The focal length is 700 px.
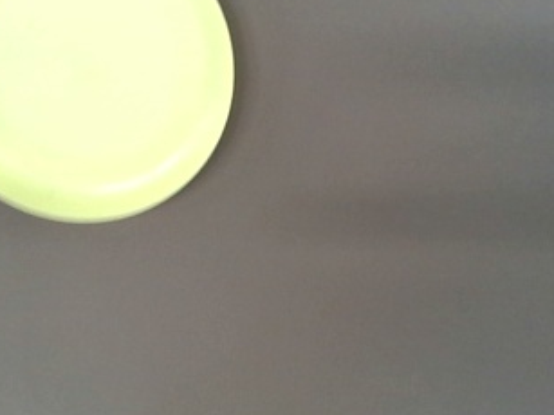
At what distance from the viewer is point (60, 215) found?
17.23 inches

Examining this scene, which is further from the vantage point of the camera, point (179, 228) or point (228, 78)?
point (179, 228)

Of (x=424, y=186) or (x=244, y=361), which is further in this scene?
(x=244, y=361)

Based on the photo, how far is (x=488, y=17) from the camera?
1.353ft

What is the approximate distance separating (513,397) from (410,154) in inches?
8.19

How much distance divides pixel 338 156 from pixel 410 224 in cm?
6.8

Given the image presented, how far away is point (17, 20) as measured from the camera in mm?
396

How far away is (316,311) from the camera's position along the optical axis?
0.482 meters

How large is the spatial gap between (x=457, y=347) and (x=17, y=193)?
31.7 centimetres

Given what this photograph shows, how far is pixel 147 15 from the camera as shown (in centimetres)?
39.8

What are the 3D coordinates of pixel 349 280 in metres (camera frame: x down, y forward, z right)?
(0.049, 0.474, 0.048)

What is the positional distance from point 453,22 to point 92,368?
333 millimetres

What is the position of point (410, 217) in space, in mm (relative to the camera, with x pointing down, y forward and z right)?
(6, 458, 86)

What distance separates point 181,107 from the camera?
41.9 cm

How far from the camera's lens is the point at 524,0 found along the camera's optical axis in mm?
410

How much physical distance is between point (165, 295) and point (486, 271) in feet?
0.711

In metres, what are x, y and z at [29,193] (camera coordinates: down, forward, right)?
(-0.008, 0.432, -0.156)

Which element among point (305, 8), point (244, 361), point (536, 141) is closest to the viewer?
point (305, 8)

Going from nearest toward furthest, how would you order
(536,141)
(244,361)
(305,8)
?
(305,8) → (536,141) → (244,361)

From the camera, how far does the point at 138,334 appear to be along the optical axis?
48.2cm

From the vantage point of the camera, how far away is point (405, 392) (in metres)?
0.511

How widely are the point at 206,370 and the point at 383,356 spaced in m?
0.126
